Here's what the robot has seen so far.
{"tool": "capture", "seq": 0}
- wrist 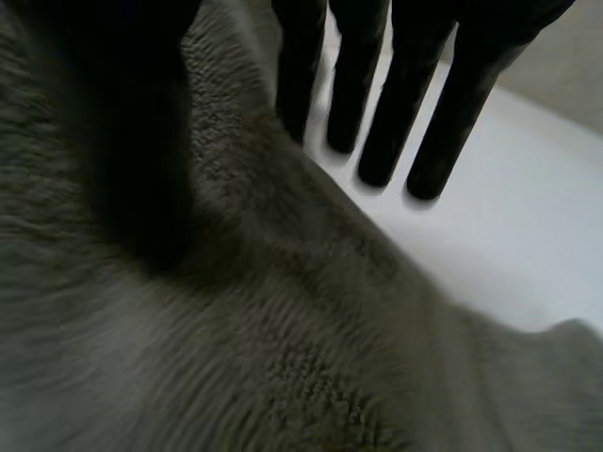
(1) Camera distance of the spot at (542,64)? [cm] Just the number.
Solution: 61.7
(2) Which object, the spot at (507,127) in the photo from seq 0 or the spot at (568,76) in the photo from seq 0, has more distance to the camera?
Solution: spot at (568,76) in the photo from seq 0
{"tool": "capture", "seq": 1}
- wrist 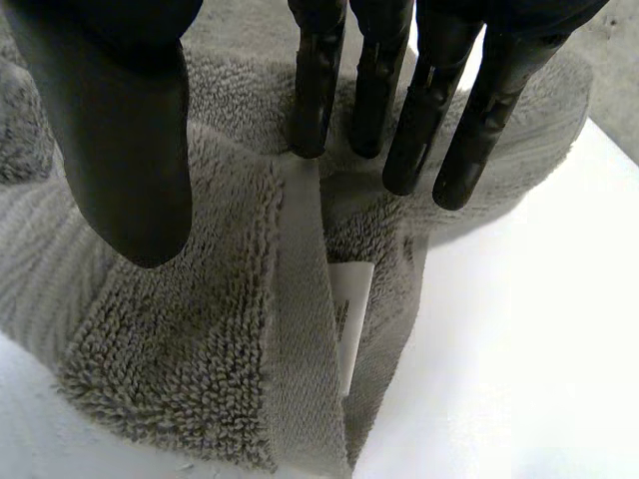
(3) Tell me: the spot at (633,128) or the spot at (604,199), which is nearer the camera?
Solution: spot at (604,199)
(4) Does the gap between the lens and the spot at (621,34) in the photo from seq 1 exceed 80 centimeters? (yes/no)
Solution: no
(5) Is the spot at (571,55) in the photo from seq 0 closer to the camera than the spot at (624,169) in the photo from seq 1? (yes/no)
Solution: no
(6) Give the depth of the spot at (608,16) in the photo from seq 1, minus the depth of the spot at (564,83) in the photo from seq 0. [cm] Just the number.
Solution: -15.7
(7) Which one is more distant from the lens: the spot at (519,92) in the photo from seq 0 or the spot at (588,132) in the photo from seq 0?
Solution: spot at (519,92) in the photo from seq 0
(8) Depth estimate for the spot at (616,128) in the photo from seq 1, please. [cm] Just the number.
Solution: 45.9
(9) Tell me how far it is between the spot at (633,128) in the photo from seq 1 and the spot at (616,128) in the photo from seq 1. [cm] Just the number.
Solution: 1.6
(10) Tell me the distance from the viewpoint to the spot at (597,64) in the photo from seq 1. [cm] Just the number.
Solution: 45.0
